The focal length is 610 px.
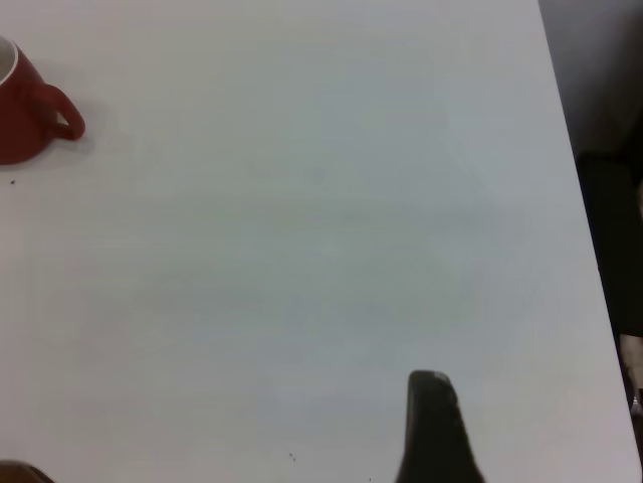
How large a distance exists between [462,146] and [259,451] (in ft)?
1.100

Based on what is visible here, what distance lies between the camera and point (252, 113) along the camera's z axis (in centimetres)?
60.9

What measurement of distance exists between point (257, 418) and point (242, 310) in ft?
0.292

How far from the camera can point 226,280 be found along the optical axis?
0.518 meters

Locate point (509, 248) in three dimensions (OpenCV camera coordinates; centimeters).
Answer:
(16.8, 0.1, 53.3)

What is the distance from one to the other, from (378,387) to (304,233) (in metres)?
0.150

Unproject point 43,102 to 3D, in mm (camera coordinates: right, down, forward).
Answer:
(-234, -124, 531)

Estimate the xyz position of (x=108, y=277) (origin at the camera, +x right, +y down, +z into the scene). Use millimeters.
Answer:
(-176, 26, 520)

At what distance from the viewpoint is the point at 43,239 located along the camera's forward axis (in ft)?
1.766

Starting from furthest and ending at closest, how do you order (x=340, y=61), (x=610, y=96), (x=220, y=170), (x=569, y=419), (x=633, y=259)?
(x=610, y=96) → (x=633, y=259) → (x=340, y=61) → (x=220, y=170) → (x=569, y=419)

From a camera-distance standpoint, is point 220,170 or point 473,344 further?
point 220,170

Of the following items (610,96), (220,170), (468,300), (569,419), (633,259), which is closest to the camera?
(569,419)

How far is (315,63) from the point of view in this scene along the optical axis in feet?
2.104

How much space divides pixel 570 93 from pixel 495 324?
2.505 ft

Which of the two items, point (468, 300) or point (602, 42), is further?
point (602, 42)

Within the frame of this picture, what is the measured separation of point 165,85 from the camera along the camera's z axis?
62.8 cm

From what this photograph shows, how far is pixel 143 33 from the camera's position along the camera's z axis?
66.3 cm

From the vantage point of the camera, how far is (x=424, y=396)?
0.363 ft

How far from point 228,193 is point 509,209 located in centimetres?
25.5

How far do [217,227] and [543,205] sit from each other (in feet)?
0.962

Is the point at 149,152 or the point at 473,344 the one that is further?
the point at 149,152

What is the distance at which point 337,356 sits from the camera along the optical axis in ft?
1.592

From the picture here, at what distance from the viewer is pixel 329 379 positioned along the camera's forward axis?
476 mm
